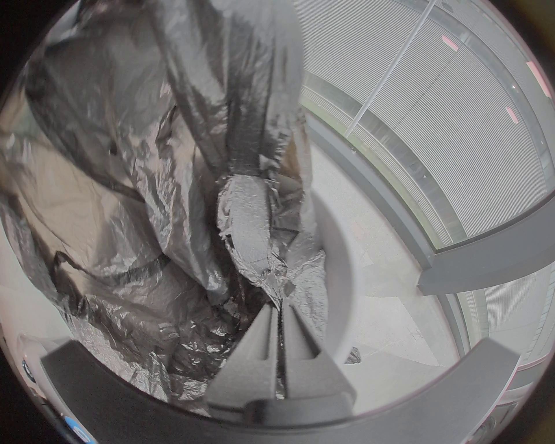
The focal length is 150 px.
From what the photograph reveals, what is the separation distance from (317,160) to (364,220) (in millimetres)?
253

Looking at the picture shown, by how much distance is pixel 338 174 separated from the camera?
484 mm

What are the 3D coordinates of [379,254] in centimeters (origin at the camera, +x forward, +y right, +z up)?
(40.4, 31.4, -9.8)

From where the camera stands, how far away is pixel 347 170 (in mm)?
487

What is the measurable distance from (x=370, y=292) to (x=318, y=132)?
0.547 m

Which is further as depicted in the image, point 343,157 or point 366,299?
point 343,157

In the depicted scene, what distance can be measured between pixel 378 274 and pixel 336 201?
10.07 inches

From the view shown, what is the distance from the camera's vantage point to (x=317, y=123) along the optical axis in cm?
50.6

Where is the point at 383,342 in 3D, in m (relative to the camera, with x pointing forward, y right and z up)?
(0.305, 0.307, -0.346)

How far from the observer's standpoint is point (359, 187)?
1.588 feet

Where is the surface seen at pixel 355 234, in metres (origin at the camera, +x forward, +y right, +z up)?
(0.414, 0.231, -0.036)

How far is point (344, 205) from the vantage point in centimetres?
44.0

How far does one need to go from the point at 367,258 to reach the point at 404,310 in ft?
0.778

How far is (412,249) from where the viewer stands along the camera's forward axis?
425mm

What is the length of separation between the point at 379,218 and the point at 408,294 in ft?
0.929

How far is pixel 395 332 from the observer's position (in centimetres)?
32.2

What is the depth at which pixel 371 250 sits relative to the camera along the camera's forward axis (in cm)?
40.4

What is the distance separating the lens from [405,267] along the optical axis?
411 mm

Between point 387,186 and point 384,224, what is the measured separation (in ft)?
0.461
